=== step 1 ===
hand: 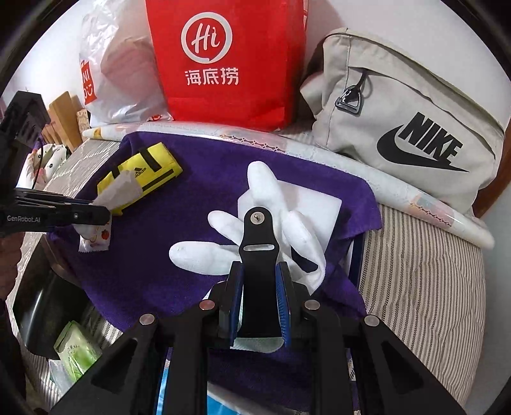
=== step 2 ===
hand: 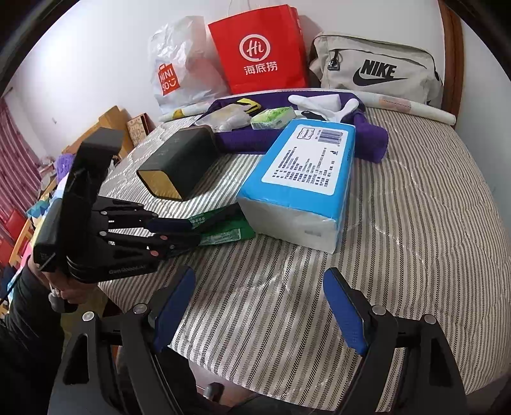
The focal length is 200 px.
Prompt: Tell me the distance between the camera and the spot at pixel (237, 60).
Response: 41.4 centimeters.

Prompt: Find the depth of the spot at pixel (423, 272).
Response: 13.9 centimeters.

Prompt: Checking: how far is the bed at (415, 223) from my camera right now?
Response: 17.0 centimeters.

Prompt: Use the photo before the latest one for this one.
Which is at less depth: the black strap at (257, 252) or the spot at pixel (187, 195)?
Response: The black strap at (257, 252).

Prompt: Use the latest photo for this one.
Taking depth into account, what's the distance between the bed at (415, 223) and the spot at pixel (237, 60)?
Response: 55.9 centimeters.

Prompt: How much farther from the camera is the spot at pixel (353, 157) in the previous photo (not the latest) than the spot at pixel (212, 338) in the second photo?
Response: 6.2 centimeters.

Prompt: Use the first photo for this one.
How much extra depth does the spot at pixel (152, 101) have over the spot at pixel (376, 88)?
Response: 12.9 centimeters.

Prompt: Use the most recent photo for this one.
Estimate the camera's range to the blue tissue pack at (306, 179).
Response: 16.1 centimeters.

